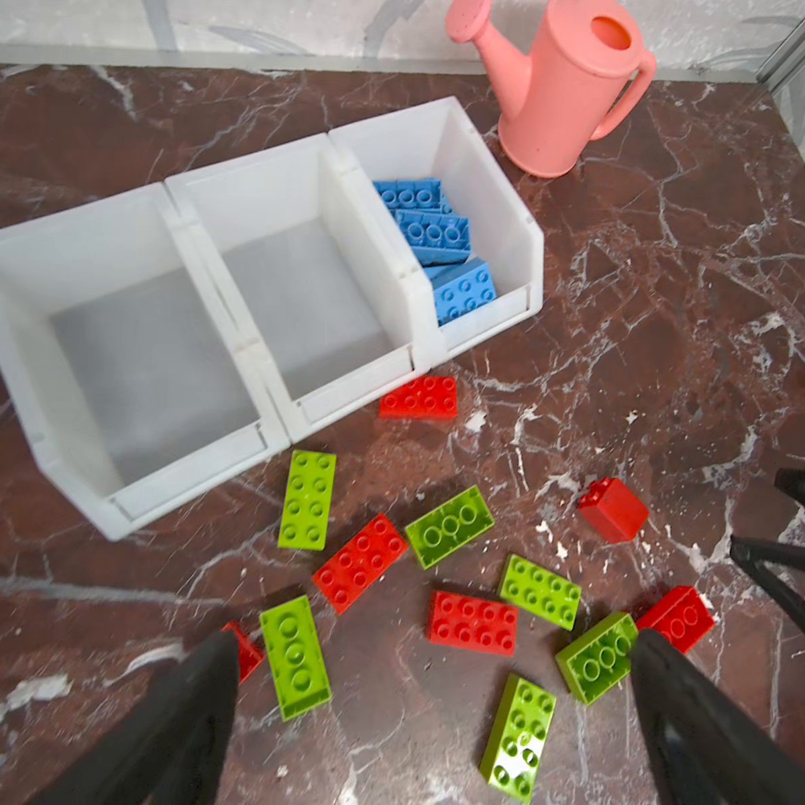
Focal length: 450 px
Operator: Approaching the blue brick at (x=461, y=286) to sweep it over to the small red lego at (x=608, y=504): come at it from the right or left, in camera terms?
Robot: left
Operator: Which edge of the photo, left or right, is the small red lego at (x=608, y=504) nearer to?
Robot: right
